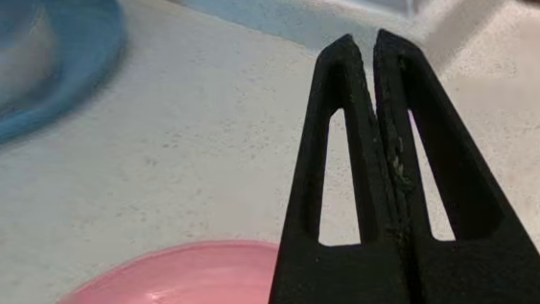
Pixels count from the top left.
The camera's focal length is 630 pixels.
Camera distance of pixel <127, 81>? 50 centimeters
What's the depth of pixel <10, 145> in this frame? 47 centimeters
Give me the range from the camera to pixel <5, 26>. 44 centimeters
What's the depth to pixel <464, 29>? 43 centimeters
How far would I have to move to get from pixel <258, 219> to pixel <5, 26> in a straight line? 23 centimeters
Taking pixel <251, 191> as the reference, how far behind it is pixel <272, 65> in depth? 9 centimeters
